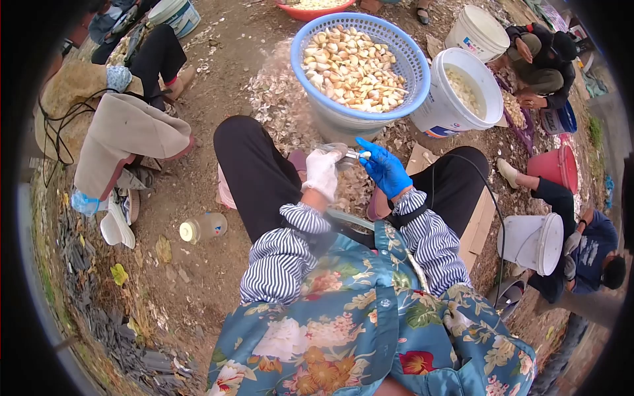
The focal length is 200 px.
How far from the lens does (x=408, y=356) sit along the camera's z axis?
152 mm

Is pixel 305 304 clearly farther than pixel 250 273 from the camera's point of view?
No

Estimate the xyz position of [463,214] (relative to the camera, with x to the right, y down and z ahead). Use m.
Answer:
(0.333, 0.025, 0.423)

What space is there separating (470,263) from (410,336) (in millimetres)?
957

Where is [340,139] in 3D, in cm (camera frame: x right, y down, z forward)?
(4.1, -22.1, 67.1)

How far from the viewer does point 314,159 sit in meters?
0.403

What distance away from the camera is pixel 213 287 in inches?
31.58

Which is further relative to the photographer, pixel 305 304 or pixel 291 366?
pixel 305 304

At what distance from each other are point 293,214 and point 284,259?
8.3 cm

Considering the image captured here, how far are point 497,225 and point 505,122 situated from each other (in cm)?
64.9

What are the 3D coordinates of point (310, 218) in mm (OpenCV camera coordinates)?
(-33, 27, 370)

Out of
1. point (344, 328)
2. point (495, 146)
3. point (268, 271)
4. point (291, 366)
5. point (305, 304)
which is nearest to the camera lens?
point (291, 366)

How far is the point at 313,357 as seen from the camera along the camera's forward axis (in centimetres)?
16.2

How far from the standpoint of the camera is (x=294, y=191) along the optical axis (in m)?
0.440

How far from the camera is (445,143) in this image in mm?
813

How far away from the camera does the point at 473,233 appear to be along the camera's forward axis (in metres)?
0.835

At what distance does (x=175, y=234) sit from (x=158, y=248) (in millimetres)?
154

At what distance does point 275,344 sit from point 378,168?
391 millimetres

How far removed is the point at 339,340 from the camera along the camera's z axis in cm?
18.4

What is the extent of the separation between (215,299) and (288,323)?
2.720 ft

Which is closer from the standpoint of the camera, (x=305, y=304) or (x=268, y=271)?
(x=305, y=304)

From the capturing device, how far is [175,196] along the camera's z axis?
785mm

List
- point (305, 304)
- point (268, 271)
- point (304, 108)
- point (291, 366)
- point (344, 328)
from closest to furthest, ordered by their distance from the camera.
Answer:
point (291, 366) < point (344, 328) < point (305, 304) < point (268, 271) < point (304, 108)
